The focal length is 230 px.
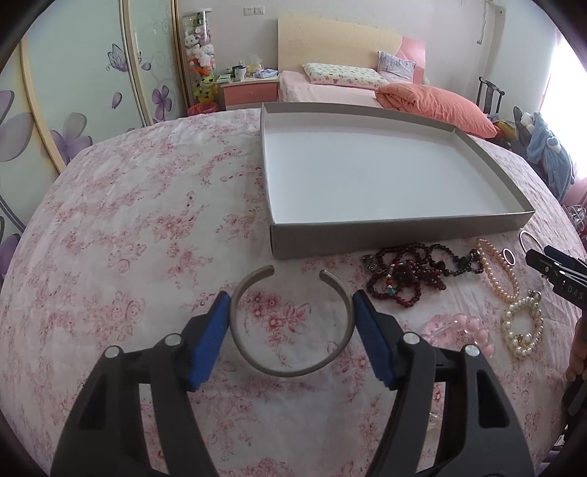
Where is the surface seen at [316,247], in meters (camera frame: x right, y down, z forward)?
(0.015, 0.005, 0.143)

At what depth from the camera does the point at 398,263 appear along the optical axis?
14.4cm

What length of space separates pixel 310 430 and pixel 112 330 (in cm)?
14.2

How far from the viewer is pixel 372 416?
9.1 cm

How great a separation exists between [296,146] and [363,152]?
78mm

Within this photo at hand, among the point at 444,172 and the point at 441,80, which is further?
the point at 441,80

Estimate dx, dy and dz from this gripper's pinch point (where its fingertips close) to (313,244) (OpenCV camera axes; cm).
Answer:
(1.3, -3.2, 1.0)

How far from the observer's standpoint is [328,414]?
0.093 m

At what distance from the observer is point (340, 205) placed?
18.5cm

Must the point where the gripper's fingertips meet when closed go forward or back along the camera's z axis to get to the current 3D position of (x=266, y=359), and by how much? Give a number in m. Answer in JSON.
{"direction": "back", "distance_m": 0.018}

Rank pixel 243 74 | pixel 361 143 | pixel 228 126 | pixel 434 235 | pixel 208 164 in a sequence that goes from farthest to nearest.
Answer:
pixel 243 74 > pixel 228 126 > pixel 361 143 > pixel 208 164 > pixel 434 235

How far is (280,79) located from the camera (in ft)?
4.870

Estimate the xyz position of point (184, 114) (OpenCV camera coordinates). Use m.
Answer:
(-1.025, -1.185, 1.724)

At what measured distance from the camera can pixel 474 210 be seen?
19.4cm

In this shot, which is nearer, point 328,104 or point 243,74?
point 328,104

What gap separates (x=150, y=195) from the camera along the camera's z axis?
19.1cm

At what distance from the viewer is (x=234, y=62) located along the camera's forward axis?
1.527 meters

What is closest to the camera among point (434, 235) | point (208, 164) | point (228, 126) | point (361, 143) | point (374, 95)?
point (434, 235)

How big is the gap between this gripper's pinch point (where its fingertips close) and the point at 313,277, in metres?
0.023

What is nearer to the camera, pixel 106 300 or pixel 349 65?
pixel 106 300

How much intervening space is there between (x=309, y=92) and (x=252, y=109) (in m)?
1.217

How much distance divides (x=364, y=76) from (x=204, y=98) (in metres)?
1.356

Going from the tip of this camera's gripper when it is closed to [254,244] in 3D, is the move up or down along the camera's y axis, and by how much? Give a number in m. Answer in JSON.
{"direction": "up", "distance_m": 0.031}

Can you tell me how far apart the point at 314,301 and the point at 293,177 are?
0.118m

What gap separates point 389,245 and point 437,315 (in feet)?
0.206

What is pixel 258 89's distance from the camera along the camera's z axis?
4.968ft

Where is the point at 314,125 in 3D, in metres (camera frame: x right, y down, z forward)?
(0.029, -0.150, 0.270)
